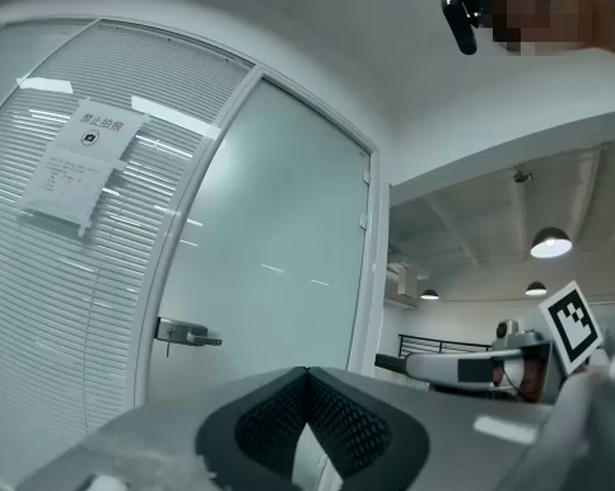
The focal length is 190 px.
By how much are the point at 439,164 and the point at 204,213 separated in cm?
133.4

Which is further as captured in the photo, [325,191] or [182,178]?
[325,191]

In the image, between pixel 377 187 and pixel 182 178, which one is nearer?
pixel 182 178

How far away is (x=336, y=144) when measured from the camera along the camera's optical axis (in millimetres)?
1155

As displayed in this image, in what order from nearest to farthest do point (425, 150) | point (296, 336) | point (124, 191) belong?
1. point (124, 191)
2. point (296, 336)
3. point (425, 150)

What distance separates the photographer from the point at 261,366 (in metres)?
0.658

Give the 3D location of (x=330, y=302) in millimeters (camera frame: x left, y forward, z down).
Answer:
(-115, 915, 278)

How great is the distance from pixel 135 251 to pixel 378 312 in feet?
3.756

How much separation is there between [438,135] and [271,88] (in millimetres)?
1133

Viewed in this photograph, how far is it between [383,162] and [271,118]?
0.859 metres

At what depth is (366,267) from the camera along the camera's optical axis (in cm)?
106.4

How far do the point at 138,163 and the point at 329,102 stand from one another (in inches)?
45.95

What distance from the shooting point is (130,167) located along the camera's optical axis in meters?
0.487

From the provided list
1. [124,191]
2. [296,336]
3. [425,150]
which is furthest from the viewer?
[425,150]

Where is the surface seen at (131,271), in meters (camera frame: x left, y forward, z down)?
(0.533, 0.452, 0.067)

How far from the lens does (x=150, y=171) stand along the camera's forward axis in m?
0.528

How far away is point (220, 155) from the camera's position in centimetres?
71.9

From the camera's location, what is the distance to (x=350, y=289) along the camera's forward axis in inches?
39.47

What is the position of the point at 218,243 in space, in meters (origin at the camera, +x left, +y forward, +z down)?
(0.326, 0.665, -0.011)

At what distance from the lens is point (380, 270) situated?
1081 millimetres

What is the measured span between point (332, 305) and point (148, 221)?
0.848 metres

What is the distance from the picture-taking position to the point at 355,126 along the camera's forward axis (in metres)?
1.239

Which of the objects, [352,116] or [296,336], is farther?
[352,116]
